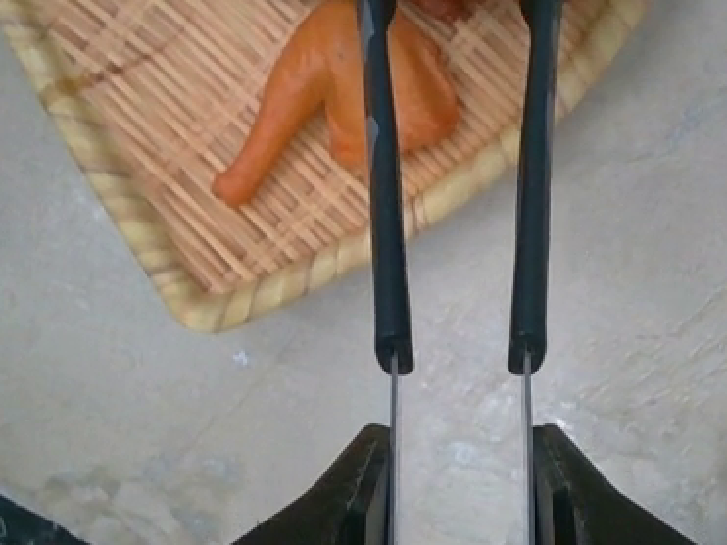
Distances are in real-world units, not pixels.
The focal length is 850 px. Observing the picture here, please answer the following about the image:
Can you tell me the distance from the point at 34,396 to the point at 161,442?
0.049 m

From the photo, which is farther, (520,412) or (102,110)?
(520,412)

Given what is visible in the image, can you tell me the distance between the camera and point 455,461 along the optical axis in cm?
28.7

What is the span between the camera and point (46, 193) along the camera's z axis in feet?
0.978

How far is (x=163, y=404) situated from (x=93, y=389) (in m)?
0.026

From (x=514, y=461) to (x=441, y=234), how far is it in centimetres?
8.1

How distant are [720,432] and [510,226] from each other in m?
0.096

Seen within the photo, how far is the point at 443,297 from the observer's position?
274 millimetres

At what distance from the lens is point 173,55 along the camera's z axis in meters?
0.260

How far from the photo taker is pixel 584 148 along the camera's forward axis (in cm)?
25.4

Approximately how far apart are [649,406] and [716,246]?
5.6 cm

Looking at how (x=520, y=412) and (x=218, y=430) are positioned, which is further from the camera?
(x=218, y=430)

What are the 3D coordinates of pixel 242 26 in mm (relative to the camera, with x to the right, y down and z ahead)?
(-34, -72, 259)

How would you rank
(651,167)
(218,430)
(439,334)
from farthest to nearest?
(218,430) → (439,334) → (651,167)

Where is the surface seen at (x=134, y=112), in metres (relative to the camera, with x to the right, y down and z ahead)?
(-0.065, -0.046, 0.257)

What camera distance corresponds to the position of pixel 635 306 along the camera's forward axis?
261mm

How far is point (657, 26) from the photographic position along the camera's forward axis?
0.791 ft

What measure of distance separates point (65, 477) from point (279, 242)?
139mm

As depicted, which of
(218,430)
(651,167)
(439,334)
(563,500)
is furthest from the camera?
(218,430)

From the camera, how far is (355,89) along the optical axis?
0.234 m

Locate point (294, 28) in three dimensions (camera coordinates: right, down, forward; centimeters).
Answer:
(-1.9, -7.1, 25.7)

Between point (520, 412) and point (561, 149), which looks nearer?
point (561, 149)

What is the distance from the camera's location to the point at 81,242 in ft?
0.983
